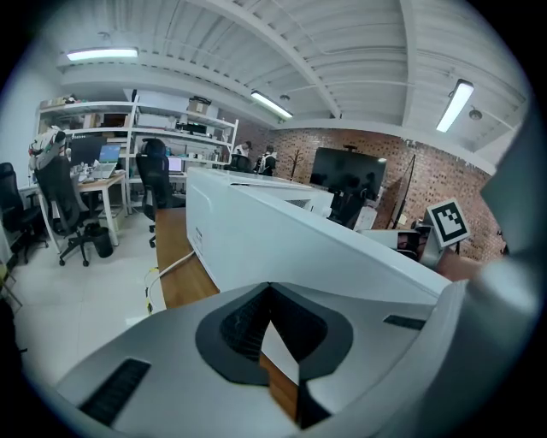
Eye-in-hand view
farther one between point (156, 273) and point (196, 112):
Point (196, 112).
depth of point (358, 139):
2.3 m.
straight-line distance point (156, 273) to point (358, 139):
4.0 m.
point (240, 166) z-depth:
1.4 m.
